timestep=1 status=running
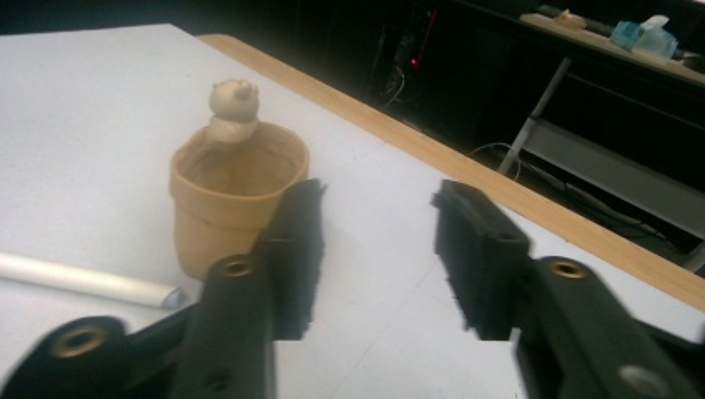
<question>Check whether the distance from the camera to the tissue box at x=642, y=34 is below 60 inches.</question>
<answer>yes</answer>
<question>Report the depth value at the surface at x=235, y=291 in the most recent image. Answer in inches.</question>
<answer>2.5 inches</answer>
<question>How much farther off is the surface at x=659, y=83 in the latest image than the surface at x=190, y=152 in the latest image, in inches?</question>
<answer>25.0 inches</answer>
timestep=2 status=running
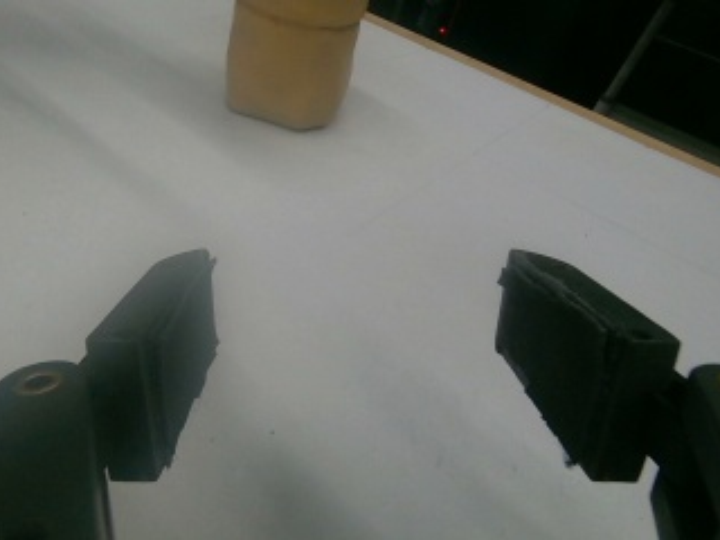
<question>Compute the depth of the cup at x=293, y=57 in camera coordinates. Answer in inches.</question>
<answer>9.5 inches</answer>
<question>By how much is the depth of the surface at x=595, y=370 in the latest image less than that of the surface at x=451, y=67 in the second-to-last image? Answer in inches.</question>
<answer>60.4 inches</answer>
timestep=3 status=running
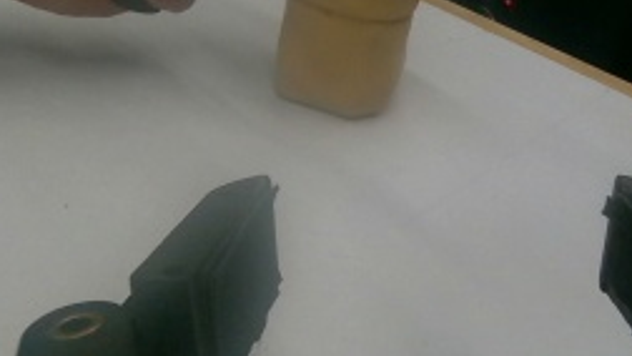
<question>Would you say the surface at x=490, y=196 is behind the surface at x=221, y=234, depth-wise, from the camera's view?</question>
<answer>yes</answer>
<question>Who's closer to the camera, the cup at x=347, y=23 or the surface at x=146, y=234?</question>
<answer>the surface at x=146, y=234</answer>
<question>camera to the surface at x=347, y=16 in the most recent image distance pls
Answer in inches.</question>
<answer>10.4 inches</answer>
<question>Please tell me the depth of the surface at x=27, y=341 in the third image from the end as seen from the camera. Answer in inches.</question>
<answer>6.7 inches</answer>
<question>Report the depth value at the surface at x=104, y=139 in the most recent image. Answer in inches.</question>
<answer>9.9 inches</answer>
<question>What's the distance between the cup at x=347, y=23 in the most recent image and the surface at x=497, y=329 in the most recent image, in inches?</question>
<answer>6.3 inches</answer>
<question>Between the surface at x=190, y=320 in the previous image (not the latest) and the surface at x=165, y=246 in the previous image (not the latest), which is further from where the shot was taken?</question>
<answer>the surface at x=165, y=246 in the previous image (not the latest)</answer>
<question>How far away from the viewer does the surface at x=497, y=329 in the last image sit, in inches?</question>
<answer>7.4 inches</answer>
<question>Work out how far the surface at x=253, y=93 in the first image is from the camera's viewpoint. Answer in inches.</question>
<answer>7.9 inches</answer>
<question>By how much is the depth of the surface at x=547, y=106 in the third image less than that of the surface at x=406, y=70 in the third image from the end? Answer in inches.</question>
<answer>58.2 inches</answer>
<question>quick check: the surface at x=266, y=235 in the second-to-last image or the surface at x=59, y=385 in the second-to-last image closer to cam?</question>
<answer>the surface at x=59, y=385 in the second-to-last image</answer>
